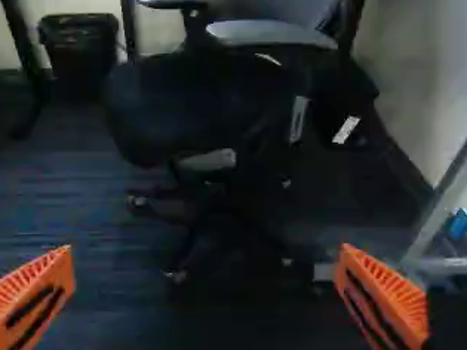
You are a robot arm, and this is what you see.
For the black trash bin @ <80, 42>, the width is 33 centimetres.
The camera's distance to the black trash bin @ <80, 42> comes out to 174 centimetres.
